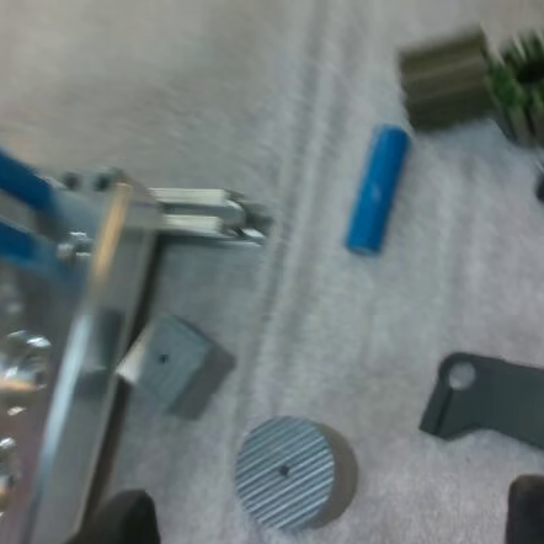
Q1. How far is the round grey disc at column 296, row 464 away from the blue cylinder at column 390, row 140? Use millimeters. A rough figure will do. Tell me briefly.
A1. Somewhere around 166 millimeters.

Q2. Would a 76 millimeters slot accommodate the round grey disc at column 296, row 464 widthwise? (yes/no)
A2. yes

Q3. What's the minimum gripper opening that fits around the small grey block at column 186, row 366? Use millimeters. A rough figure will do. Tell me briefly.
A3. I'd say 41 millimeters.

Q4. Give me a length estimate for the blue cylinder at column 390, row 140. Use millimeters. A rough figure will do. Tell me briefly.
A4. It's about 68 millimeters long.

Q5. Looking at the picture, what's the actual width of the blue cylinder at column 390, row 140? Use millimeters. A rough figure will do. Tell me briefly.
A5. Around 17 millimeters, I'd say.

